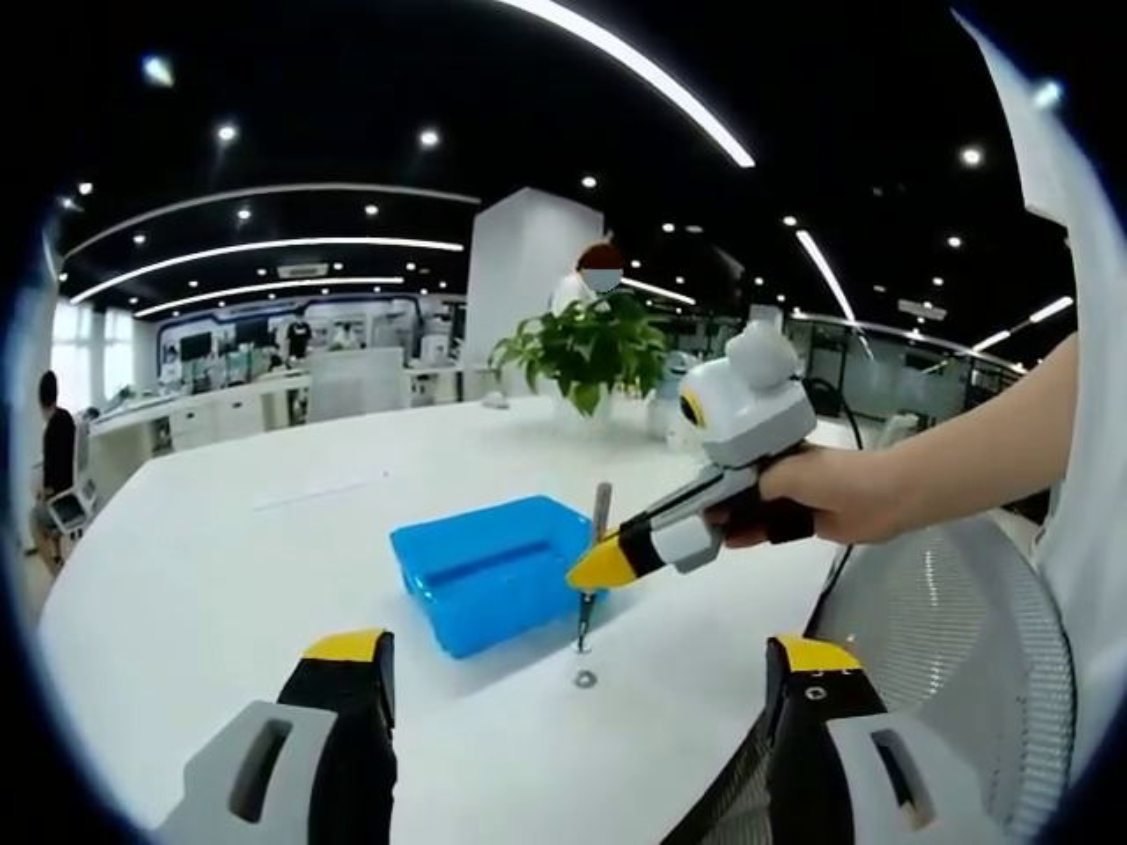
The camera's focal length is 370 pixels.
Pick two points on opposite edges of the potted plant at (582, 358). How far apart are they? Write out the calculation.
Physical span ≈ 32.5 cm
Edge pixels: (525, 380), (659, 330)
Span in the image = √((659 − 525)² + (380 − 330)²) = 143 px
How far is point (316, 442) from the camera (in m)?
0.698
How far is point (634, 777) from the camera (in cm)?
14.7
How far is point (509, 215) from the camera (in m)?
2.848
